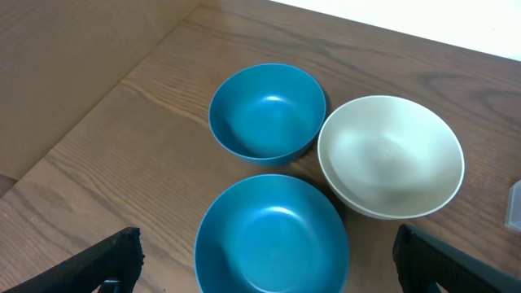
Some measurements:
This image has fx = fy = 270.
Once the photo is flipped top to bottom, which side of the frame holds the cream bowl at <391, 151>, left or right?
(a) left (b) right
b
Is it false that the cream bowl at <391, 151> sits right of the photo's centre?
(a) yes (b) no
b
